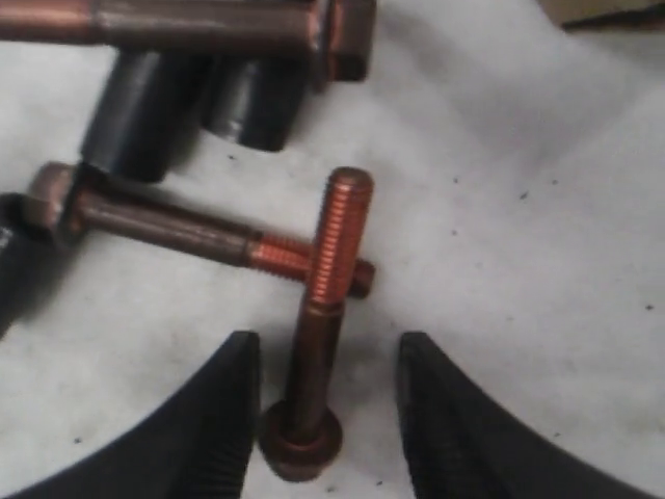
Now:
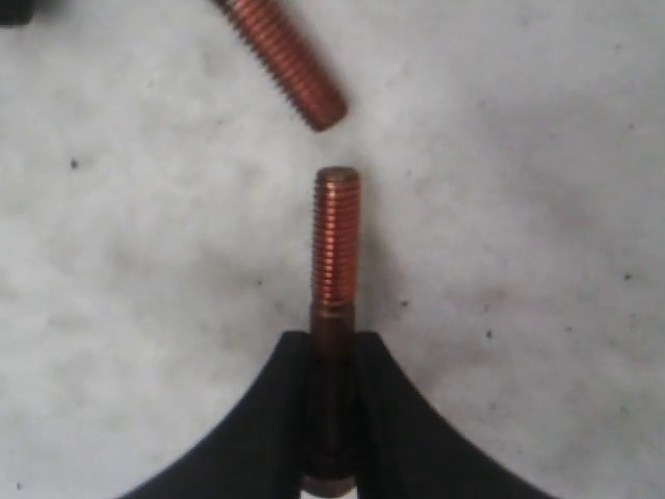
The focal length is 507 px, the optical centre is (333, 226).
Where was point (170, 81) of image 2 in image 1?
[161, 355]
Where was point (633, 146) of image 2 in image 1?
[529, 330]
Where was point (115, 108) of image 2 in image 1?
[121, 383]
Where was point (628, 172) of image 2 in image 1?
[534, 349]
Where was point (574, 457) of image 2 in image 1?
out of view
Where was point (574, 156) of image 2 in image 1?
[487, 346]
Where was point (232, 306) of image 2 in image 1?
out of view
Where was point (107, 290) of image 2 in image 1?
out of view
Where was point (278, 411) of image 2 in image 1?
on the gripper
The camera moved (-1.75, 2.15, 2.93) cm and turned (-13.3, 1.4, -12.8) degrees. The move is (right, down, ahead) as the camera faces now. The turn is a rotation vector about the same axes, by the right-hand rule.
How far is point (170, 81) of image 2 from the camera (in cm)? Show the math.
Match in image 1: (161, 355)
Lens distortion: small
Corrected for the turn = (161, 355) rotated by (13.3, -1.4, 12.8) degrees = (140, 194)
Shift in y = 194 - 81 = 113 px
Pixels from centre = 194 - 226 = -32 px
Depth = (focal length * move down - pixels from centre * move ahead) / shift = (507 * 2.15 - (-32) * 2.93) / 113 = (1090.05 - (-93.76)) / 113 = 1183.81 / 113 = 10.5 cm
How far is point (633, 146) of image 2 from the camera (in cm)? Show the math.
Match in image 1: (529, 330)
Lens distortion: small
Corrected for the turn = (529, 330) rotated by (13.3, -1.4, 12.8) degrees = (496, 249)
Shift in x = 496 - 633 = -137 px
Pixels from centre = 496 - 333 = 163 px
Depth = (focal length * move right - pixels from centre * move ahead) / shift = (507 * (-1.75) - 163 * 2.93) / (-137) = (-887.25 - 477.59) / (-137) = -1364.84 / (-137) = 10.0 cm
